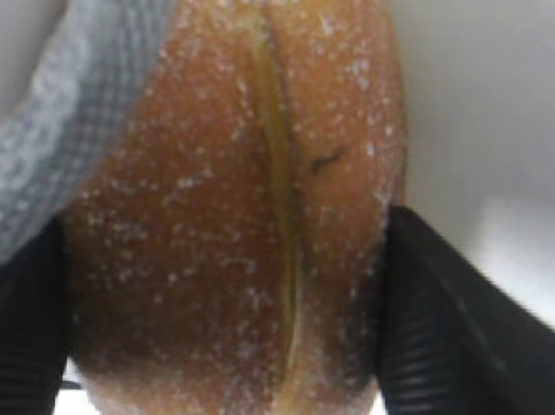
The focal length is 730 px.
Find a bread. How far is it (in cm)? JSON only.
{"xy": [222, 234], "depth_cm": 10.0}
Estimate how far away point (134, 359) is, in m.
0.105
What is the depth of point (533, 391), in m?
0.070
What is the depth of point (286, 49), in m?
0.098
